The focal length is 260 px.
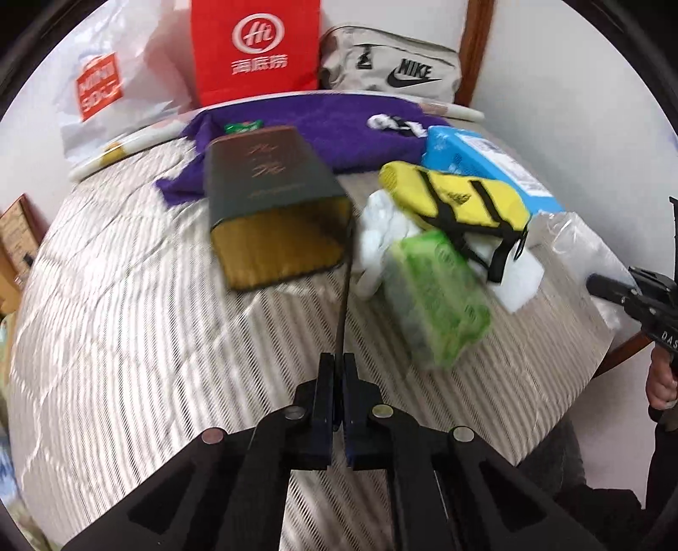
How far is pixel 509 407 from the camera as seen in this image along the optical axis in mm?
134

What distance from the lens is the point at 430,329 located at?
12.6cm

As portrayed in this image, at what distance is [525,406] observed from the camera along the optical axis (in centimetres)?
13.4

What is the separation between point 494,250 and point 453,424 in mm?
114

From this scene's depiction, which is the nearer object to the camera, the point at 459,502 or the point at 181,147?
the point at 459,502

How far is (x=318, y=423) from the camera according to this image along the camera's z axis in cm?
7.4

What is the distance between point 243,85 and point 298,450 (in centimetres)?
52.0

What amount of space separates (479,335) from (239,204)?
150 millimetres

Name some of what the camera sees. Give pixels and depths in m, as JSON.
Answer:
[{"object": "thin black strap", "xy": [344, 297], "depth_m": 0.163}, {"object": "green tissue pack", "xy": [441, 293], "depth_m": 0.129}, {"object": "yellow pouch", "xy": [458, 199], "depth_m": 0.157}, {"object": "dark box", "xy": [271, 199], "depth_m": 0.122}]

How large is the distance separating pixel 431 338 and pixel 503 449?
96mm

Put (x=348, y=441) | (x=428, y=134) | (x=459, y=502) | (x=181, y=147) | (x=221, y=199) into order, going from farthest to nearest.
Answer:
(x=181, y=147) → (x=428, y=134) → (x=221, y=199) → (x=348, y=441) → (x=459, y=502)

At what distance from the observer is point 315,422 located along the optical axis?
75mm

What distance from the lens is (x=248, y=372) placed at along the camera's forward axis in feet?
0.450

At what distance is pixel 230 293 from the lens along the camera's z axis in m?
0.164

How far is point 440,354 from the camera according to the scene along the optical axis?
0.125m

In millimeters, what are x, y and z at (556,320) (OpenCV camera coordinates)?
(206, 24, 176)

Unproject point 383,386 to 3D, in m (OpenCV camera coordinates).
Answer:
(0.028, 0.052, 0.139)

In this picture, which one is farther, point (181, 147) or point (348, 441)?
point (181, 147)
